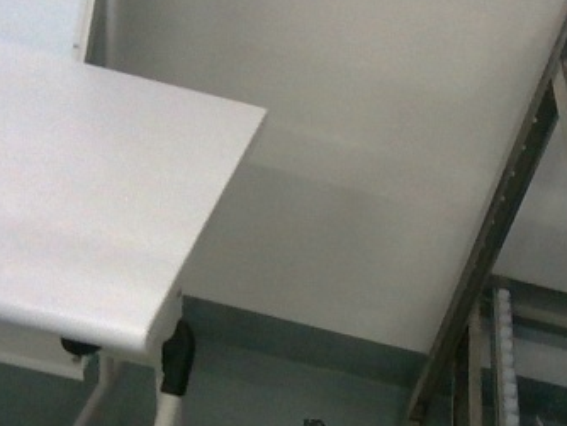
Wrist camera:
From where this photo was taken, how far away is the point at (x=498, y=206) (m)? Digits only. 1.100
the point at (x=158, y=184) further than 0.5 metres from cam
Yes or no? Yes.
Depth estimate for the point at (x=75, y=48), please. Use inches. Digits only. 38.0
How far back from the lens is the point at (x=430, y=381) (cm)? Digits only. 129.6
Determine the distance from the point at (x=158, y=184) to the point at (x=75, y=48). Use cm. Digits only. 33.6
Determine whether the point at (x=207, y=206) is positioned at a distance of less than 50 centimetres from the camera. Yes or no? No.
